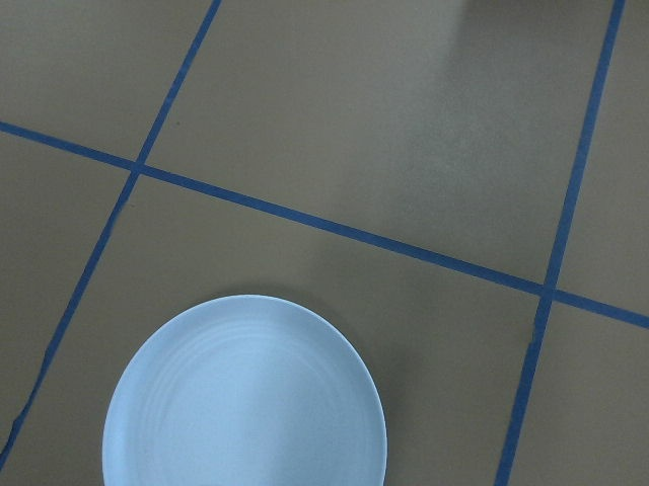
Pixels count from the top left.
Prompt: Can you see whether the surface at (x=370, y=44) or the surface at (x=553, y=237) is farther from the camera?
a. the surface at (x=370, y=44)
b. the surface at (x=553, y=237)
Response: a

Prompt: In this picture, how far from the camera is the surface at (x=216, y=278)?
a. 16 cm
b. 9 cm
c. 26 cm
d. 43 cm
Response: d

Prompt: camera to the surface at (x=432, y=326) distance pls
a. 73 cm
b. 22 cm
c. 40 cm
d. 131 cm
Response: c

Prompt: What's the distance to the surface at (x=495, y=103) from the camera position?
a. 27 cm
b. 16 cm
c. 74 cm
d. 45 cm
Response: d

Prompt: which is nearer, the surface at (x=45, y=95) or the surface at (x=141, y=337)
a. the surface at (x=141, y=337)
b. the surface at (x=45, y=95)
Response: a

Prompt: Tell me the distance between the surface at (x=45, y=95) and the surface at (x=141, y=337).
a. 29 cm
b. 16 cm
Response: a

